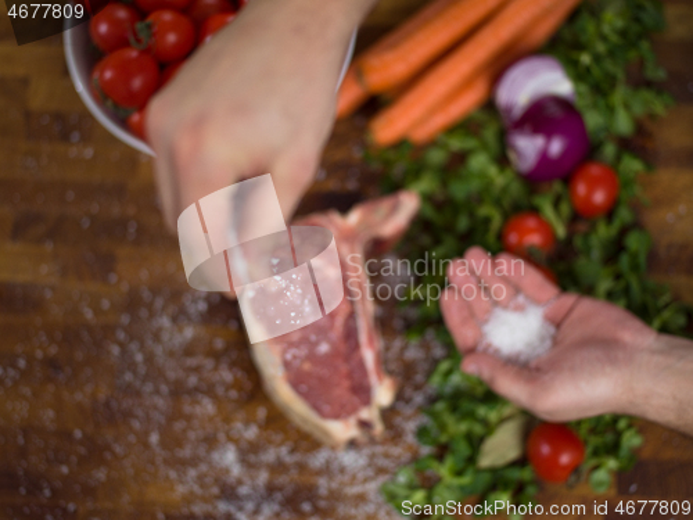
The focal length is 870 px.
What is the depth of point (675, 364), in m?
0.55
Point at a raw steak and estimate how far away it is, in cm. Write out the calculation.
Location: (340, 339)
Opposite edges: (315, 436), (376, 200)
Apparent size = sqrt((376 - 315)**2 + (436 - 200)**2) = 244 px
True size ~ 17.6 cm
Depth = focal length * true size / apparent size = 870 * 17.6 / 244 = 62.8 cm
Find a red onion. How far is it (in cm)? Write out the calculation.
Location: (548, 139)
Opposite edges: (521, 174), (574, 107)
Apparent size = sqrt((574 - 521)**2 + (174 - 107)**2) = 85 px
True size ~ 6.3 cm
Depth = focal length * true size / apparent size = 870 * 6.3 / 85 = 64.5 cm
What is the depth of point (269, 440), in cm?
65.1
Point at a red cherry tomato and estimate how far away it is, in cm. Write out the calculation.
Location: (128, 76)
Opposite edges: (96, 65), (157, 86)
Apparent size = sqrt((157 - 96)**2 + (86 - 65)**2) = 65 px
True size ~ 4.1 cm
Depth = focal length * true size / apparent size = 870 * 4.1 / 65 = 54.9 cm
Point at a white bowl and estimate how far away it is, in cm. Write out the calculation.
Location: (93, 104)
Opposite edges: (74, 82), (340, 82)
Apparent size = 340 - 74 = 266 px
True size ~ 17.3 cm
Depth = focal length * true size / apparent size = 870 * 17.3 / 266 = 56.6 cm
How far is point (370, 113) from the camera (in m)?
0.70
